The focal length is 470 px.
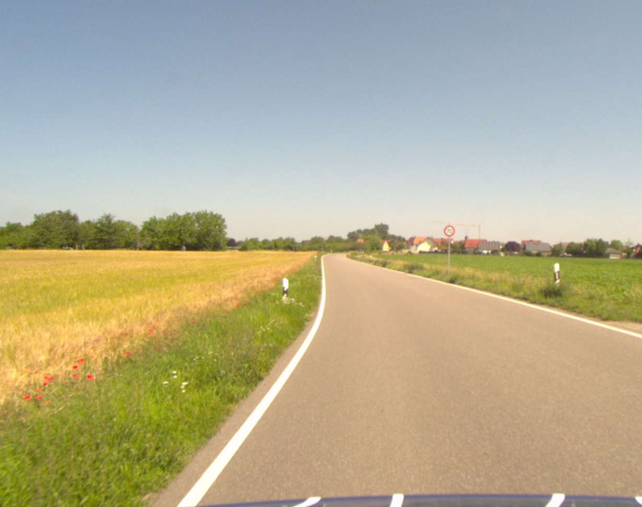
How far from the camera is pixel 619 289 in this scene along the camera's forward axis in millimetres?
25845

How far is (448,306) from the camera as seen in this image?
44.3 feet

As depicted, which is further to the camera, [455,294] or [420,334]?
[455,294]

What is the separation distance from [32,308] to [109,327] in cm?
594

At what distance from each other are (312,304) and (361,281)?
10.7 meters

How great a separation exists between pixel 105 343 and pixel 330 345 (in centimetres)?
362

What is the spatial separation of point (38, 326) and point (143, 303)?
3898mm

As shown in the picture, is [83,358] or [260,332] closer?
[83,358]

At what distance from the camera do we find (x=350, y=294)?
61.1ft

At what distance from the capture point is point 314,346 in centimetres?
914

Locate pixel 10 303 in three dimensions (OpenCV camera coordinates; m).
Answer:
(-9.16, 1.51, 16.28)

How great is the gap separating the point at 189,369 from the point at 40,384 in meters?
1.62

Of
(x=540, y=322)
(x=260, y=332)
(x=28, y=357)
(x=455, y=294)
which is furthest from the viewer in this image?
(x=455, y=294)

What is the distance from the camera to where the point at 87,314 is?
43.6 ft

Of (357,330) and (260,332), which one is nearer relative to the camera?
(260,332)

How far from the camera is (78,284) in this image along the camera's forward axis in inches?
957

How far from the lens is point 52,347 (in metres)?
8.75

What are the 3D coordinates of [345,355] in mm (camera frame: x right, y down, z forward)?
(496, 1714, 7980)

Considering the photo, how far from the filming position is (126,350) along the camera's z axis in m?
7.78

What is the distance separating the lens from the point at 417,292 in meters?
18.0

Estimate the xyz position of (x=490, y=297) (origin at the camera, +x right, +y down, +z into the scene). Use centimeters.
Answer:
(568, 145, 1489)

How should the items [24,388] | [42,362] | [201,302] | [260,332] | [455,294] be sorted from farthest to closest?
[455,294] → [201,302] → [260,332] → [42,362] → [24,388]

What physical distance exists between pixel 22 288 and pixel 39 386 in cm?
1778
